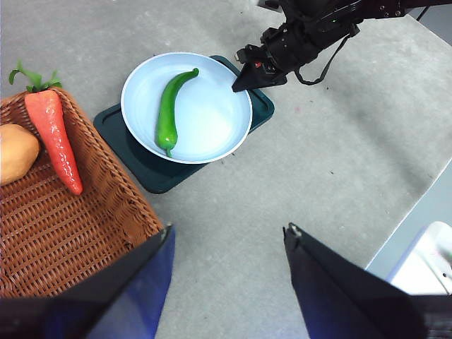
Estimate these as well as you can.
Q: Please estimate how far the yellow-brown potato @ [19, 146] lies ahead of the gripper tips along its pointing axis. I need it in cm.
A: It's 25.9 cm.
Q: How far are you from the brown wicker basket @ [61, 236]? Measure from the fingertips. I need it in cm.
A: Around 33.8 cm, I'd say.
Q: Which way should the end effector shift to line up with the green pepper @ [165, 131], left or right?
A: I'm going with left.
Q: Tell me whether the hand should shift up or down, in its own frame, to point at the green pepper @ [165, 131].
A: For pointing at the green pepper @ [165, 131], the required vertical shift in gripper coordinates is down.
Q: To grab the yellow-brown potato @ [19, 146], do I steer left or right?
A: Left!
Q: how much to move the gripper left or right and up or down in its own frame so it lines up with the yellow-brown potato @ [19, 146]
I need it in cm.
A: Move the gripper 25.6 cm left and 3.8 cm down.
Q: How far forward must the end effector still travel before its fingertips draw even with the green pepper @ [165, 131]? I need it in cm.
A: About 33.2 cm along the axis.
